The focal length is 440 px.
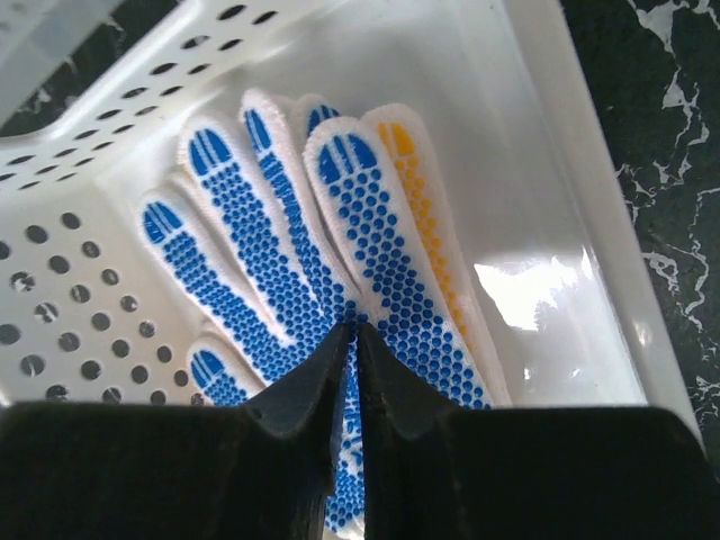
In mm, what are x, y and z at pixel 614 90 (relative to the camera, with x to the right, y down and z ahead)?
(73, -53, 125)

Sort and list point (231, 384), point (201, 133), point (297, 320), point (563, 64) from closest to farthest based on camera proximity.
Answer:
point (563, 64), point (201, 133), point (297, 320), point (231, 384)

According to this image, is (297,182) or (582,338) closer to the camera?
(297,182)

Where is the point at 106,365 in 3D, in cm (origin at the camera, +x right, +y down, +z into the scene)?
(-11.2, 4.0, 19.2)

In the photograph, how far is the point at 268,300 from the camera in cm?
17.0

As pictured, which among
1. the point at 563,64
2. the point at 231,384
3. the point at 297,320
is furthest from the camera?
the point at 231,384

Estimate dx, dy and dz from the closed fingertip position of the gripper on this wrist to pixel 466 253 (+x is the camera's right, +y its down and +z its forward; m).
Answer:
(0.041, -0.027, 0.012)

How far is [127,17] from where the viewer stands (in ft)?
0.31

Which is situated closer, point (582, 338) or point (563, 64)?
point (563, 64)

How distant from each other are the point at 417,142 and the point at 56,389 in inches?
6.64

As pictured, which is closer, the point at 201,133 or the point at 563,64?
the point at 563,64

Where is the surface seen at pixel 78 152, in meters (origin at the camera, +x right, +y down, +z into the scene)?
(-0.105, -0.045, 0.161)

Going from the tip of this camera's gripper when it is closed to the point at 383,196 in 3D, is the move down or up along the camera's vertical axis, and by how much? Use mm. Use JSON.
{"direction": "up", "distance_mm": 42}

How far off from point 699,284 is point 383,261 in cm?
10.2

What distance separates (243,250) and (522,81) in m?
0.11

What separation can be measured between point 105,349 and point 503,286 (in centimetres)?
17.1

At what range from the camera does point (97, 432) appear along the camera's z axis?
32 mm

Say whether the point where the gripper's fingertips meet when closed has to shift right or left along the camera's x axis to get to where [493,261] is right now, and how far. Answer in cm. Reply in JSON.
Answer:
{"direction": "right", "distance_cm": 5.0}

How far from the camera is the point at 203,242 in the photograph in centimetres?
16.6

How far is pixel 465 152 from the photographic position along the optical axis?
0.476 feet

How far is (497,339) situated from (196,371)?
5.31 inches

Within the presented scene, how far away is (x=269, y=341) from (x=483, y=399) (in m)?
0.09

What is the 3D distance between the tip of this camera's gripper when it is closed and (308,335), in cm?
2.7

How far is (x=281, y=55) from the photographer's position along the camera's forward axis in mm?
153

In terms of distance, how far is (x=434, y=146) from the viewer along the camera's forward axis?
148 millimetres

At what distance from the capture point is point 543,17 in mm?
121

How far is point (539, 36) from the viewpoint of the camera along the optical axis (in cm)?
12.3
